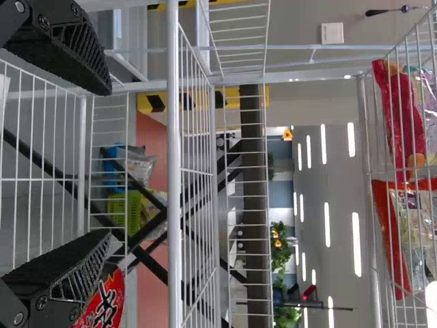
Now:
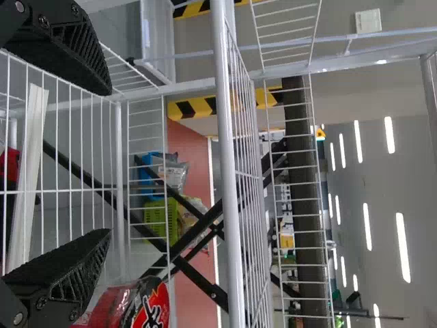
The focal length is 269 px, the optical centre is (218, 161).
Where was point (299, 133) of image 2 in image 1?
[252, 136]
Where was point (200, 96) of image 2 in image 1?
hidden
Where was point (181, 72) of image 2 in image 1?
[154, 65]
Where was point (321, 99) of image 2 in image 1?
[287, 103]
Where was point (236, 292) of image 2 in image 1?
[173, 270]
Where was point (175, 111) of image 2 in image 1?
[145, 104]
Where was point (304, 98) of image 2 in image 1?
[258, 105]
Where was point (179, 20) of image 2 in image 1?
[154, 12]
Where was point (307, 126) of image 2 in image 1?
[260, 131]
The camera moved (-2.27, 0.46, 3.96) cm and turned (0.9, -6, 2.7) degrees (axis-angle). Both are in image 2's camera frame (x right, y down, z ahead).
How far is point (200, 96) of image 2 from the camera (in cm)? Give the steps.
Match in image 1: hidden, so can't triangulate
Estimated depth ≈ 157.8 cm
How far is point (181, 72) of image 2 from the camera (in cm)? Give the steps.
Match in image 1: (154, 65)
Lens distortion: small
With the camera's turn undone = (154, 65) rotated by (-0.9, 6, -2.7) degrees = (179, 74)
Disparity in x = 179 - 181 = -2 px, too small to triangulate
Estimated depth ≈ 163.6 cm
